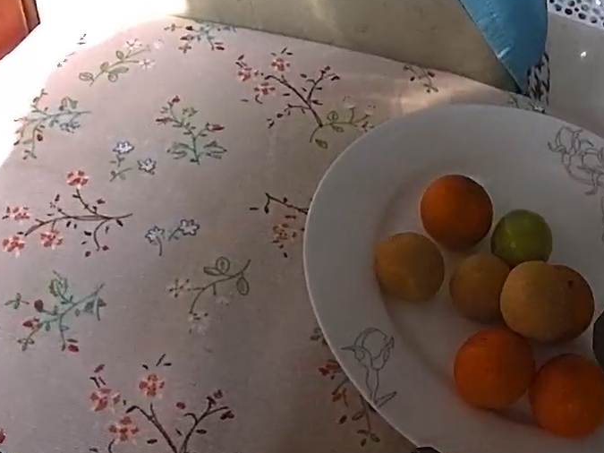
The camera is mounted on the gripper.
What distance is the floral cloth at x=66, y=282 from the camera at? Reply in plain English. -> Roughly 28.7 centimeters.
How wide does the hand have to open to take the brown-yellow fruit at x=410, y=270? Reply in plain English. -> I'd say 2.8 centimeters.
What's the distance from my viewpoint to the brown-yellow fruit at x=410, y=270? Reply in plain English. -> About 25.0 centimeters from the camera.
